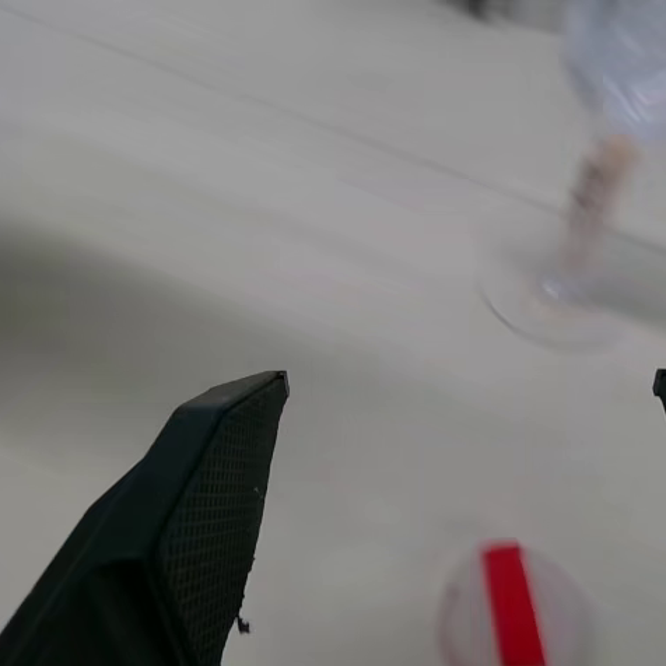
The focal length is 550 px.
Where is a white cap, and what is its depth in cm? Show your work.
Pixel: (514, 624)
Edge pixels: (442, 606), (584, 606)
Apparent size = 584 - 442 = 142 px
True size ~ 4.0 cm
Distance from the camera = focal length * true size / apparent size = 550 * 4.0 / 142 = 15.5 cm
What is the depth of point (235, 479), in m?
0.08
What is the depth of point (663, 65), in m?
0.18
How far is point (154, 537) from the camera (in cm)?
5.7
